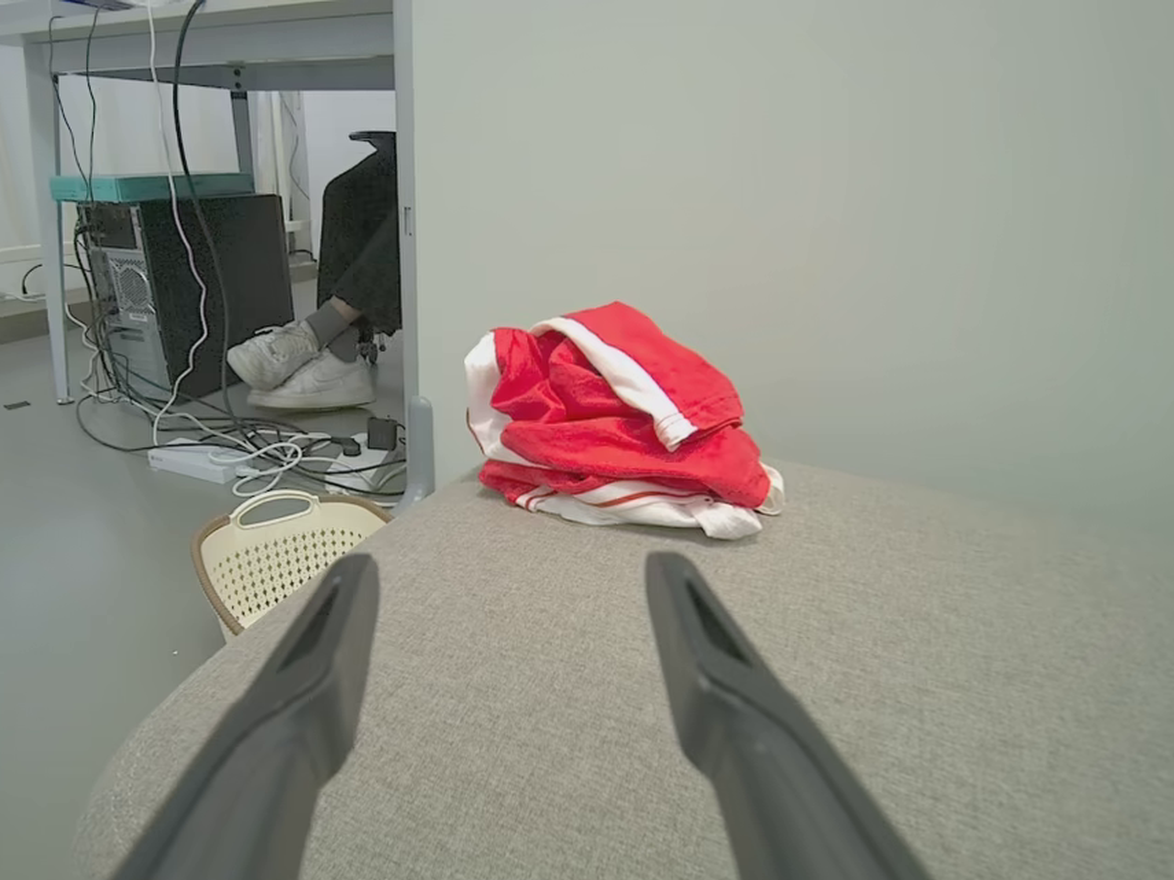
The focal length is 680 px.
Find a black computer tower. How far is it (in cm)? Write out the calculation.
Location: (147, 286)
Edge pixels: (97, 306), (288, 280)
Size in the image = √((288 − 97)² + (306 − 280)²) = 193 px
Physical size ≈ 46.4 cm
Distance from the camera = focal length × physical size ÷ size in the image = 680 × 46.4 ÷ 193 = 163.5 cm
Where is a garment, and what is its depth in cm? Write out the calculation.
Location: (604, 413)
Edge pixels: (468, 398), (740, 427)
Size in the image = √((740 − 468)² + (427 − 398)²) = 274 px
Physical size ≈ 18.5 cm
Distance from the camera = focal length × physical size ÷ size in the image = 680 × 18.5 ÷ 274 = 45.9 cm
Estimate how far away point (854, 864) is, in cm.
5.7
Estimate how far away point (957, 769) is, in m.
0.251
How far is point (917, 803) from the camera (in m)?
0.239
